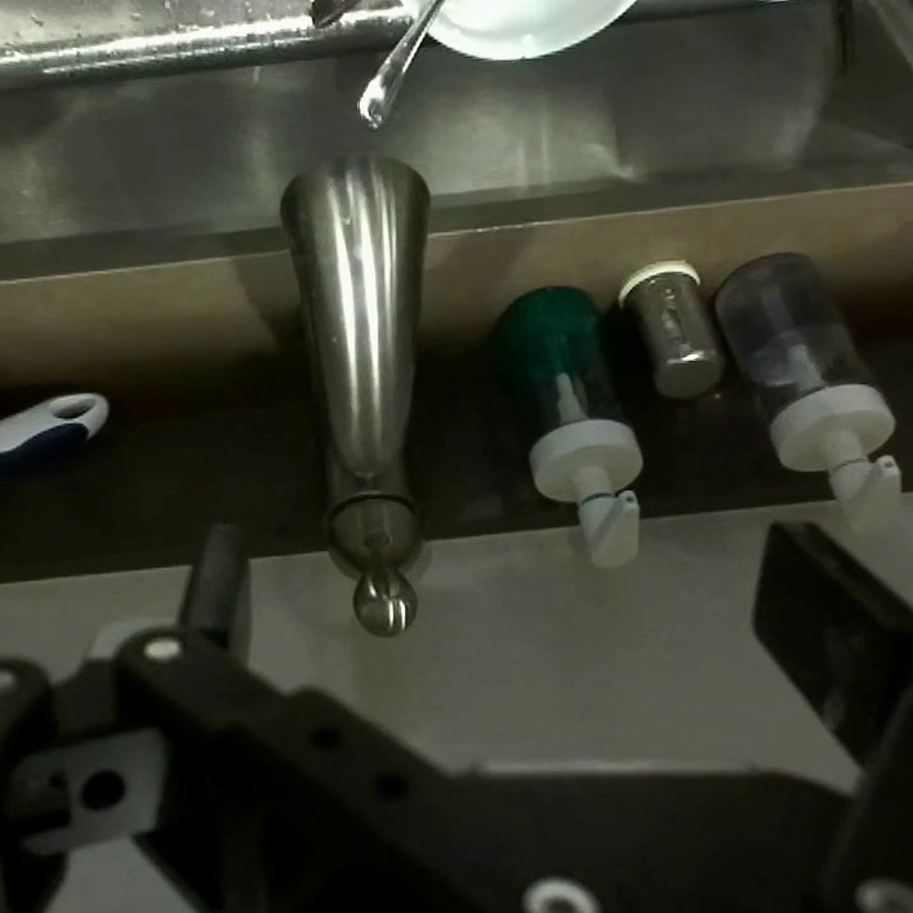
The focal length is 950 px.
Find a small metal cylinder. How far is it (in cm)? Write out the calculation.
Position in the image: (662, 298)
Edge pixels: (649, 266), (703, 392)
Apparent size = √((703 − 649)² + (392 − 266)²) = 137 px
Physical size ≈ 8.1 cm
Distance from the camera = focal length × physical size ÷ apparent size = 950 × 8.1 ÷ 137 = 56.2 cm
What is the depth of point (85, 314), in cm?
54.9
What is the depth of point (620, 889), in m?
0.07
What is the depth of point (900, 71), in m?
0.55
